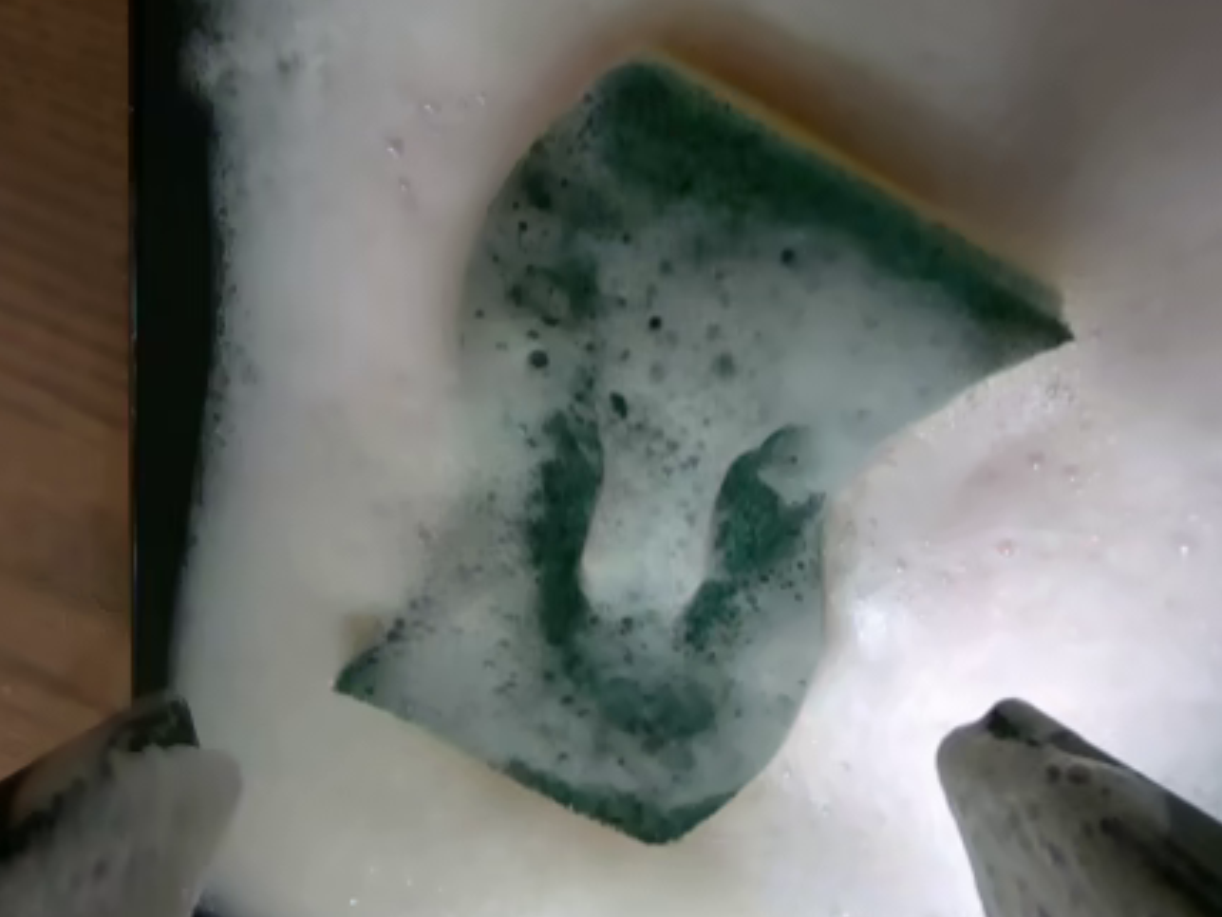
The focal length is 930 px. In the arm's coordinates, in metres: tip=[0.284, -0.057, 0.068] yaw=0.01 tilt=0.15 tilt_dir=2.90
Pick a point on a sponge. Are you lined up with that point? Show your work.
Sponge: at (696, 451)
Where the gripper would land: (628, 505)
Gap right in the image ≈ 0.010 m
Gap up in the image ≈ 0.010 m
Image right, in the arm's axes = (cos(yaw), sin(yaw)) = (cos(0.01), sin(0.01)) = (1.000, 0.010)
Image up, in the arm's axes = (-sin(yaw), cos(yaw)) = (-0.010, 1.000)
Move = gap right · image right + gap up · image up = 0.010 · (1.000, 0.010) + 0.010 · (-0.010, 1.000) = (0.010, 0.010) m
Target = tip + move = (0.284, -0.057) + (0.010, 0.010) = (0.294, -0.047) m
Distance to move = √(0.010² + 0.010²) = 0.014 m
Lined up (within 0.02 m)? 0.014 < 0.02, so yes
